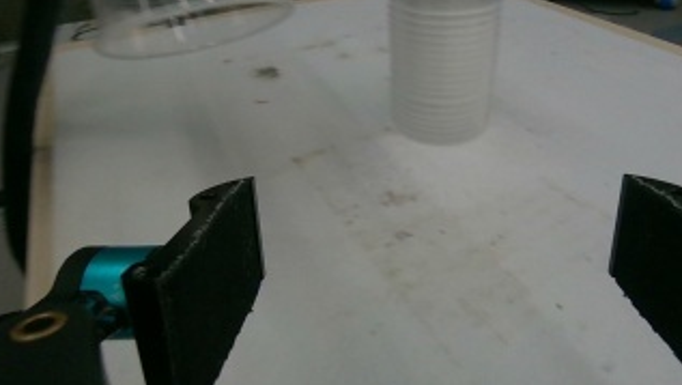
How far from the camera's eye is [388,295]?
214mm

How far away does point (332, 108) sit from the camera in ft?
1.172

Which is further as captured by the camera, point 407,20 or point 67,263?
point 407,20

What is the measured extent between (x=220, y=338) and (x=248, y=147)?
25.0 cm

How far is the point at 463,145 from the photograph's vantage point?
12.01 inches

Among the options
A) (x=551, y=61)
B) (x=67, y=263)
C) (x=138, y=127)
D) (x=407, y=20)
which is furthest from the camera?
(x=551, y=61)

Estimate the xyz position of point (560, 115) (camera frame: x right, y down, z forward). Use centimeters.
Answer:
(16.1, -5.7, 32.7)

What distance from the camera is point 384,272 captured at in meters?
0.226

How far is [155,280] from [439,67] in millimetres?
243

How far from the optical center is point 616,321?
191 mm

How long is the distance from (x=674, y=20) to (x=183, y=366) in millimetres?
2775

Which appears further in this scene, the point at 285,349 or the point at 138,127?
the point at 138,127

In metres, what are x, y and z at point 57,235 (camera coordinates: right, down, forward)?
(-0.154, 0.023, 0.270)

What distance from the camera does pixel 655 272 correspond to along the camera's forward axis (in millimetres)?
82

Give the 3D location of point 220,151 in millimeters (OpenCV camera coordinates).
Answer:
(-80, -28, 322)

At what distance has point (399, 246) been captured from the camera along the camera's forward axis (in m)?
0.238

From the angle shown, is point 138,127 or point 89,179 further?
point 138,127

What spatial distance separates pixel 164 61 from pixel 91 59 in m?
0.075

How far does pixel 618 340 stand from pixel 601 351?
0.034 ft

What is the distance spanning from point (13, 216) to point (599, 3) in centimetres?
277.1

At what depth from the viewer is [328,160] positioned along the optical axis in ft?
0.998

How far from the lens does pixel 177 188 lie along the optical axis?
0.294 metres

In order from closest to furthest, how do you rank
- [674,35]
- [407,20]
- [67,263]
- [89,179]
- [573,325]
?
[67,263] < [573,325] < [407,20] < [89,179] < [674,35]
